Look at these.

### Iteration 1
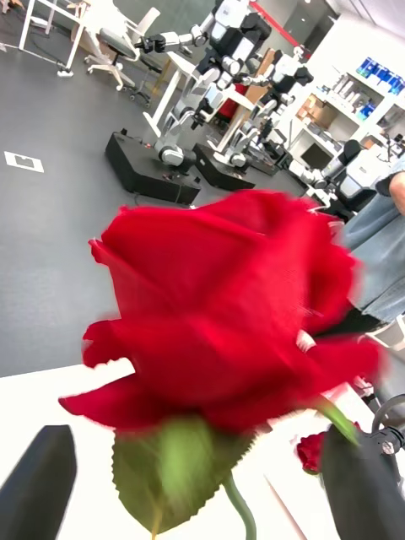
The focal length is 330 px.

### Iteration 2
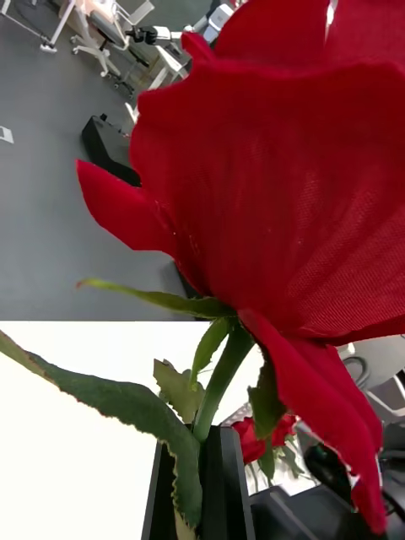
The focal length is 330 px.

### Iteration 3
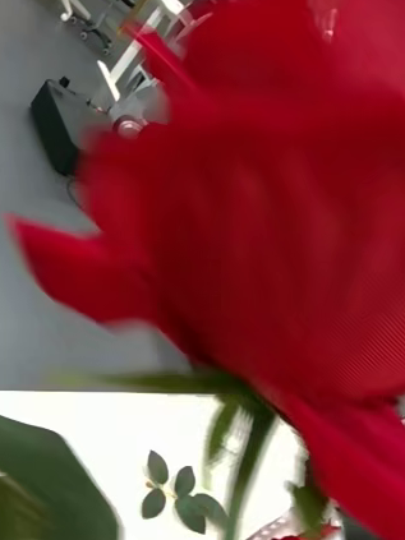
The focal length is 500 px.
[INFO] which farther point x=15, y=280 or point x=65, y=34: Point x=65, y=34

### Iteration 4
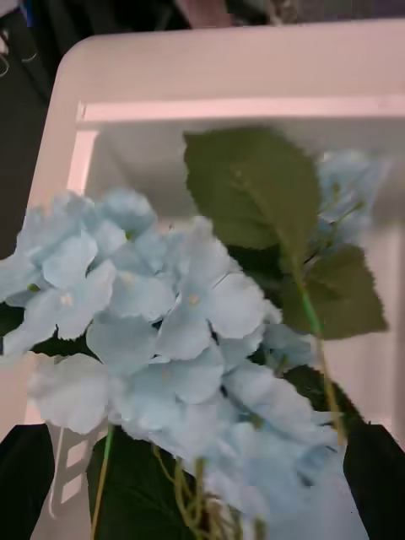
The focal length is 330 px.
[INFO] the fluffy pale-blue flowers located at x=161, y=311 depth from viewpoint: 0.15 metres
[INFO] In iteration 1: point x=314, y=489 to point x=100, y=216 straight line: 2.01 metres
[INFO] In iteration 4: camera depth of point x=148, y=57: 0.39 metres
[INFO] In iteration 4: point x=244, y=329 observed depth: 0.15 metres
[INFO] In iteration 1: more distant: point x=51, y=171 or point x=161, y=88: Point x=161, y=88
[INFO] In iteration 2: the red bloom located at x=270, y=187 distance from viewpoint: 0.08 metres
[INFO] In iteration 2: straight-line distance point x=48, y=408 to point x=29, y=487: 0.10 metres
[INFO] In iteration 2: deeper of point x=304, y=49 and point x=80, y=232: Point x=80, y=232
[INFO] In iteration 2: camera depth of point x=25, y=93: 2.63 metres
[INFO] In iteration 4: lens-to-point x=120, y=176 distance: 0.29 metres
